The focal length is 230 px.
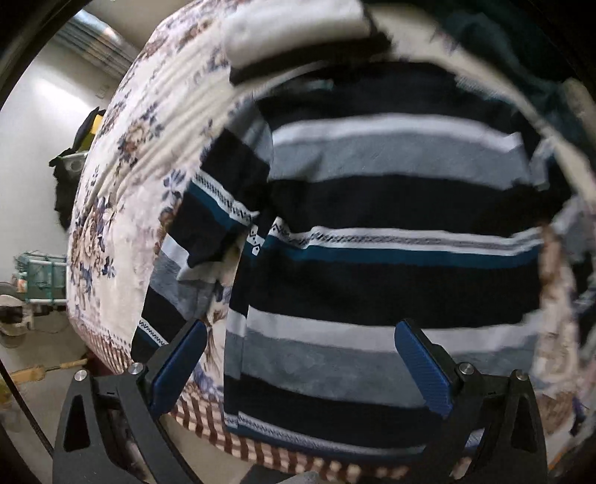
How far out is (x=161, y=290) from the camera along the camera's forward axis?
0.281 metres

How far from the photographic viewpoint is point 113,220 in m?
0.362

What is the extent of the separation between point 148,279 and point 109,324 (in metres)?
0.181

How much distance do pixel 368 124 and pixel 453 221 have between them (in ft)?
0.471

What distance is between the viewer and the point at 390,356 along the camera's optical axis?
189 millimetres

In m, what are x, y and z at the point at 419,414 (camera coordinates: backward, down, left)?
(-0.170, 0.169, -0.126)

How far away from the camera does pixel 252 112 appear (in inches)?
10.60

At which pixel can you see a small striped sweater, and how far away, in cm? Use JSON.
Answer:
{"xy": [391, 238], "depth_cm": 20.4}

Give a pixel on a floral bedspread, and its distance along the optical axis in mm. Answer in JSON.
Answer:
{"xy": [123, 194], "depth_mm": 362}

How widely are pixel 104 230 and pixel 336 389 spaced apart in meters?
0.542

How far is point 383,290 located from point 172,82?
0.626 metres

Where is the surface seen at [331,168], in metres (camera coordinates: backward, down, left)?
(-0.232, -0.092, -0.034)

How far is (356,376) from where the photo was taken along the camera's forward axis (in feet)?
0.650

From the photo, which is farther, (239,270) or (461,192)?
(239,270)

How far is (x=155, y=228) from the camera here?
0.318 metres

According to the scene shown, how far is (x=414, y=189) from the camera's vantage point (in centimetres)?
20.1

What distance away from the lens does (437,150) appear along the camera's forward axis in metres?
0.196
